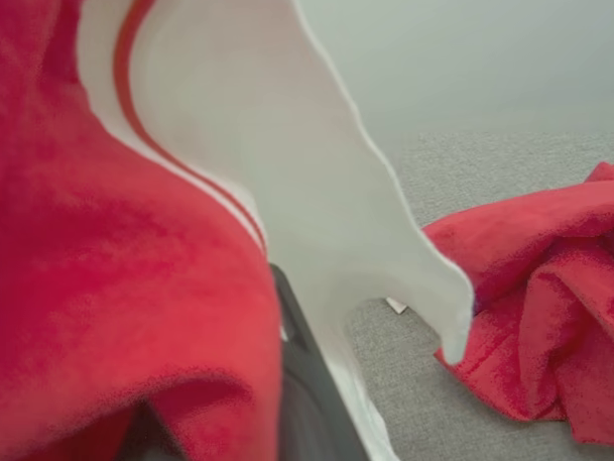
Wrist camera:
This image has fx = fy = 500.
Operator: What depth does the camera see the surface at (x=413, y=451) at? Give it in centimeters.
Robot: 24.7 cm
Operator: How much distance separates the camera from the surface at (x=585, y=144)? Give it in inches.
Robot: 16.5 in
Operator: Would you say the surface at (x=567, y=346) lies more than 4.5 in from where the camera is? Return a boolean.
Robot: true
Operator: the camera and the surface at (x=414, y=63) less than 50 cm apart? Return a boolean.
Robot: false
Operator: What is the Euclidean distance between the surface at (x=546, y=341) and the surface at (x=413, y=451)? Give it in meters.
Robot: 0.079 m
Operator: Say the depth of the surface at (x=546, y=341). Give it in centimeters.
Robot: 23.0 cm
